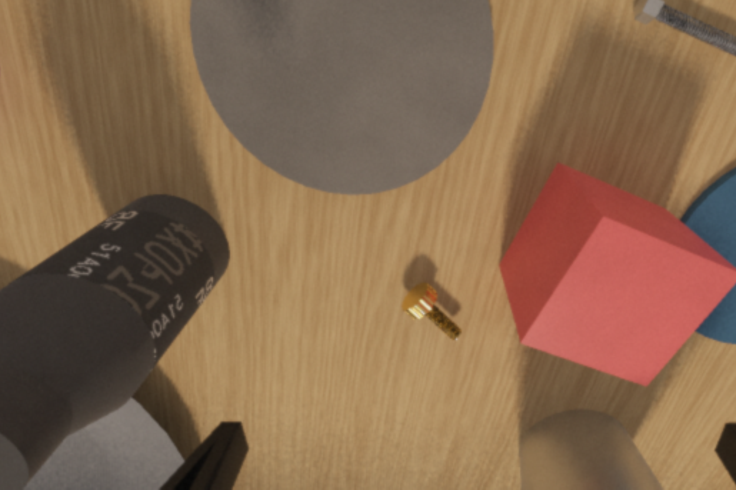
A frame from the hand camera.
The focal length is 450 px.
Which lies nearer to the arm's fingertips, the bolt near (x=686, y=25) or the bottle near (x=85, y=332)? The bottle is nearer.
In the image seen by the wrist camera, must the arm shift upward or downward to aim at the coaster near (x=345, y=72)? It has to go up to point at the coaster near (x=345, y=72).
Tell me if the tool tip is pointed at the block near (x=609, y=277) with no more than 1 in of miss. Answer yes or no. No
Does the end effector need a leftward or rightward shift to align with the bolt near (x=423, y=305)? Left, judging by the image.
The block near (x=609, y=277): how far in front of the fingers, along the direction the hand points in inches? Something like 1.5 in.
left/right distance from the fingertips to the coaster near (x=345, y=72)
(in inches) About 1.6 in to the left.
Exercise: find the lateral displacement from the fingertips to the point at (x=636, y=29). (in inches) Probably 2.1 in to the right.
